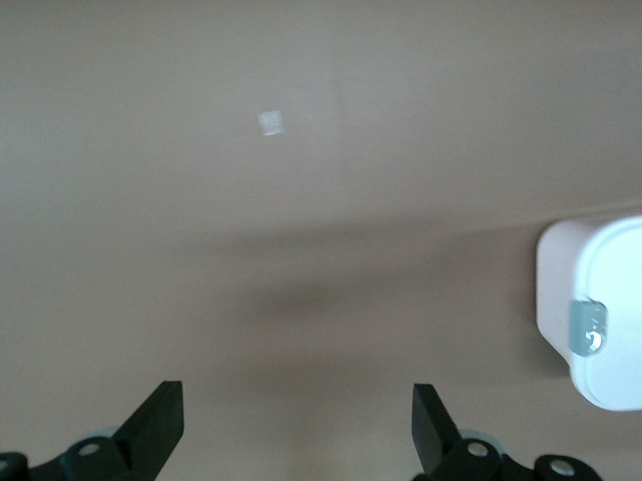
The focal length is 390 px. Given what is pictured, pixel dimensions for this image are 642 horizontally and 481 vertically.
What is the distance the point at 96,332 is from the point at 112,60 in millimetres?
386

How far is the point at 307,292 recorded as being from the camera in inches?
22.41

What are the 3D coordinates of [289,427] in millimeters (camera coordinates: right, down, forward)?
(-57, 297, 630)

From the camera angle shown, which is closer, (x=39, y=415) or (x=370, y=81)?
(x=370, y=81)

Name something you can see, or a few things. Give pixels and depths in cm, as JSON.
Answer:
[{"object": "box", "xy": [597, 312], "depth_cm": 42.6}]

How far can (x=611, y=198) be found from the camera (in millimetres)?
538

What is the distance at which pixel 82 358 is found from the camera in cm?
59.6

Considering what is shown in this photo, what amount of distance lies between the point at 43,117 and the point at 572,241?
0.681 m

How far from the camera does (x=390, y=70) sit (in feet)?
1.618

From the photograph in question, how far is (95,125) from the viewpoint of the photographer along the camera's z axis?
0.508 meters

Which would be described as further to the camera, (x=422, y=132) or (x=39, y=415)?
(x=39, y=415)

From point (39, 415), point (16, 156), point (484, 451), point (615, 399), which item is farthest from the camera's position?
point (39, 415)

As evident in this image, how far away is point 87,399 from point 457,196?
0.647 m

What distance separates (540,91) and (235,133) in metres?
0.402

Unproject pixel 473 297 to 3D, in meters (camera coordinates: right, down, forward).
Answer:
(0.221, 0.077, 0.573)

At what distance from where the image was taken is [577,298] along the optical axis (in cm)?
43.4

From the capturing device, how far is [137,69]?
491mm

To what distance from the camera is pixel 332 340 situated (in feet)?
1.933
